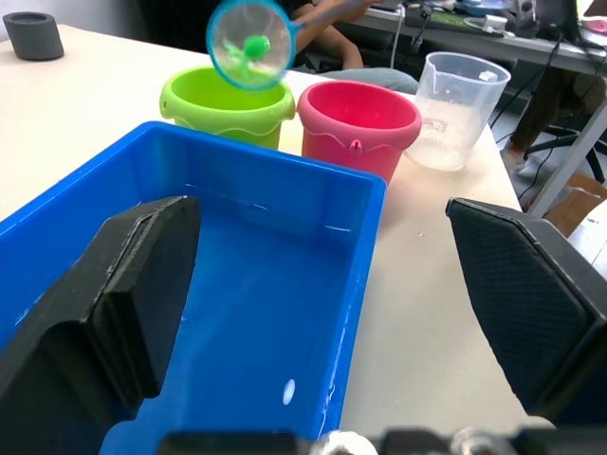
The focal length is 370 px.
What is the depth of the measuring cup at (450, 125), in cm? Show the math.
Real size ≈ 13.7 cm
Endpoints: (438, 170), (471, 56)
Size in pixels = √((471 − 438)² + (170 − 56)²) = 119 px
Depth = focal length × real size / size in pixels = 370 × 13.7 / 119 = 42.6 cm
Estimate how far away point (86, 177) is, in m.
0.241
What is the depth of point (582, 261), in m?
0.065
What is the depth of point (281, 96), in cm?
34.6
